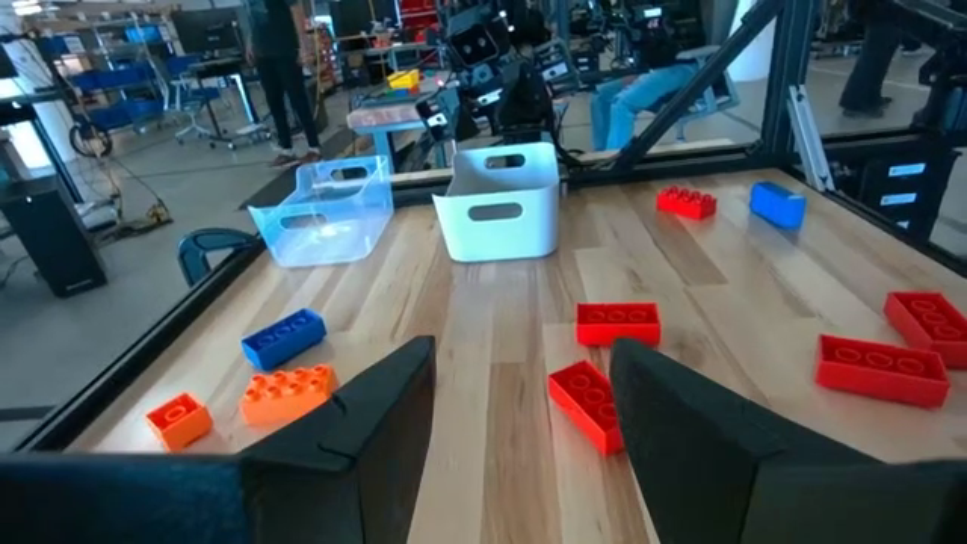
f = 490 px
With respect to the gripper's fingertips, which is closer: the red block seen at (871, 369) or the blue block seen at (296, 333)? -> The red block
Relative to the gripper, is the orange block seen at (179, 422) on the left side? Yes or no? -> Yes
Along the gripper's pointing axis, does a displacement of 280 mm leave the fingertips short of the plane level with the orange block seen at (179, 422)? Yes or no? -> No
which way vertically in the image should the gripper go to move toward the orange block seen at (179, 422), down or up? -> Down
